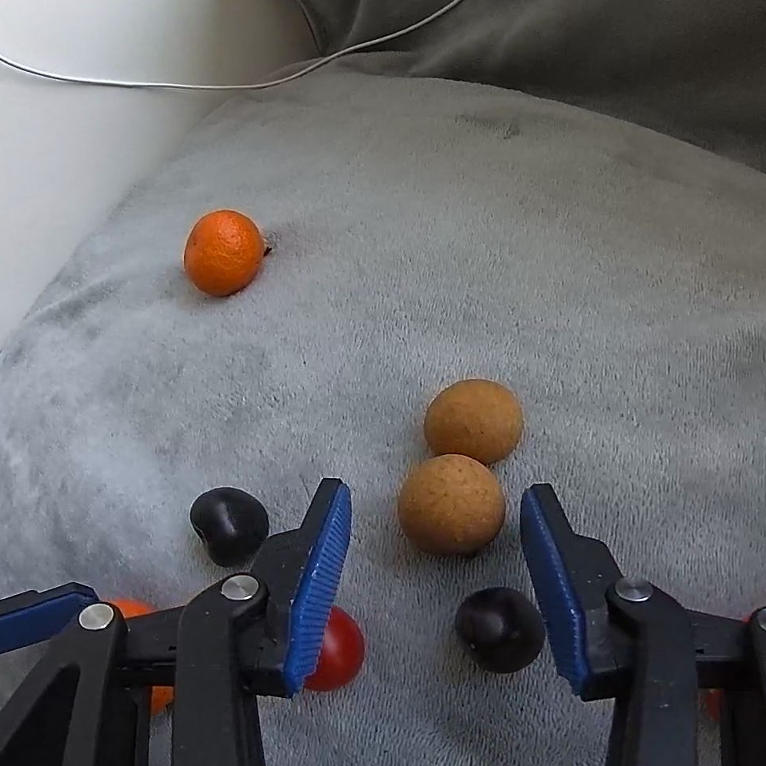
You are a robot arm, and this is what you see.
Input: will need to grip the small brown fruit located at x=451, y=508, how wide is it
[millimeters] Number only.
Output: 26
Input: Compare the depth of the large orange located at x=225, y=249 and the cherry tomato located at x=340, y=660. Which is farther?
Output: large orange
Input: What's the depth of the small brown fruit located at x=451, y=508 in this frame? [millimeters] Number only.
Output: 112
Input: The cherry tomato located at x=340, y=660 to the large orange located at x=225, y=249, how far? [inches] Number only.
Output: 6.2
